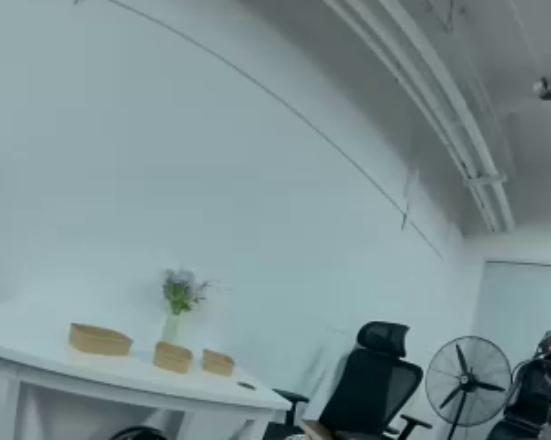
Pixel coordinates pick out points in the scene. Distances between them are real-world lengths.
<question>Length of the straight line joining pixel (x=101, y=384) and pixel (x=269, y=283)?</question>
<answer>~1.06 metres</answer>
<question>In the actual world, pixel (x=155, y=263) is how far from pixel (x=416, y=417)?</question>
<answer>~2.74 metres</answer>
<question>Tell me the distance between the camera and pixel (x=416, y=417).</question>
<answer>~2.07 metres</answer>
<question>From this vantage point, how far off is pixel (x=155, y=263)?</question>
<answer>~1.14 metres</answer>
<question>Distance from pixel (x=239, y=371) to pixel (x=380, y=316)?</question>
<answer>~1.46 metres</answer>
